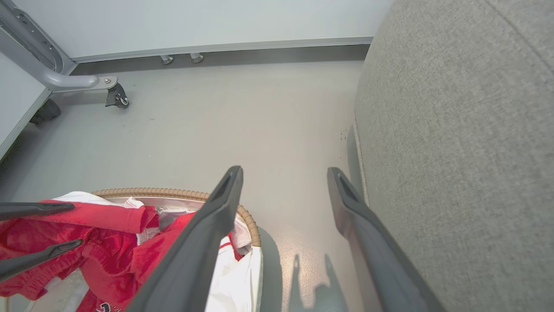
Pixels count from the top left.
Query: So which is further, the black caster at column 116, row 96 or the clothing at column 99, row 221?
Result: black caster
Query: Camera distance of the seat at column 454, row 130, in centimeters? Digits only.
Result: 14.6
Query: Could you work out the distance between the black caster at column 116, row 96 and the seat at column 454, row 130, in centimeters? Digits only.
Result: 86.4
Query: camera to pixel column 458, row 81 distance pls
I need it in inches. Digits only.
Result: 5.9
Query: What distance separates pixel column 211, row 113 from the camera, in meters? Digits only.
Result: 0.656
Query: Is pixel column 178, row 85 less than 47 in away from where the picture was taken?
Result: yes
